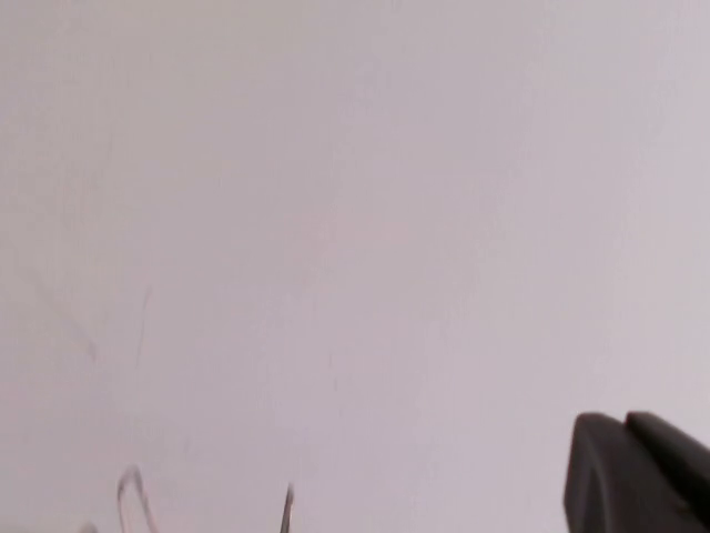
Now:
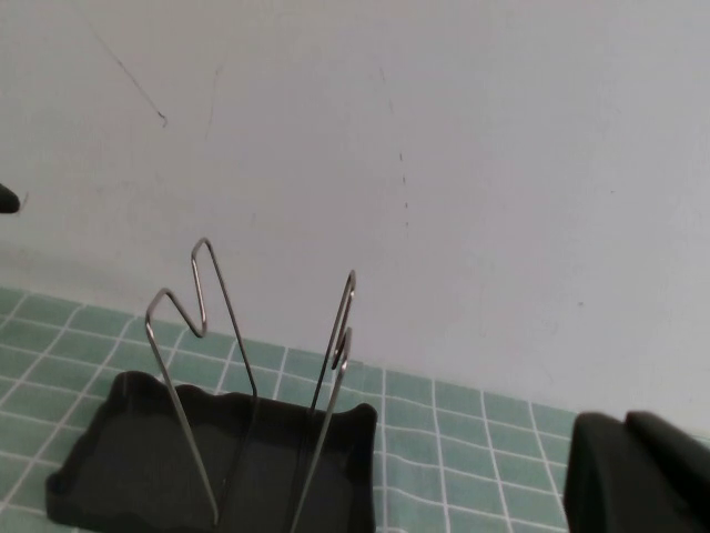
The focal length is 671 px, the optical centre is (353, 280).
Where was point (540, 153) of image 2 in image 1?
[459, 304]
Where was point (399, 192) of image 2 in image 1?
[332, 355]
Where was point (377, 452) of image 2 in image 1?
out of view
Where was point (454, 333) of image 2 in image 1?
[407, 498]
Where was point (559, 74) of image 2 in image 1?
[462, 231]
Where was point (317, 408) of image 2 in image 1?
out of view
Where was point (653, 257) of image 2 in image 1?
[585, 392]
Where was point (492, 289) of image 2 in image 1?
[437, 444]
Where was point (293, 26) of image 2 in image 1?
[214, 212]
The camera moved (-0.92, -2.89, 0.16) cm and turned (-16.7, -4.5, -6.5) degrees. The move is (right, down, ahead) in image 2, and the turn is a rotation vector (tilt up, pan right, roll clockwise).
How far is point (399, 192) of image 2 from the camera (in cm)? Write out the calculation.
Same point in image 1: (332, 355)
Lens distortion: small
Corrected for the turn = (332, 355) rotated by (16.7, 4.5, 6.5) degrees = (388, 158)
Disparity in y = 158 - 192 = -34 px
Pixels from centre = 158 - 280 = -122 px
Depth = (focal length × move down - pixels from centre × move ahead) / disparity = (671 × (-2.89) - (-122) × 0.16) / (-34) = (-1939.19 - (-19.52)) / (-34) = -1919.67 / (-34) = 56.5 cm
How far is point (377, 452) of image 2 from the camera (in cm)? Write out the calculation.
Same point in image 1: out of view, so can't triangulate
Depth ≈ 53.4 cm
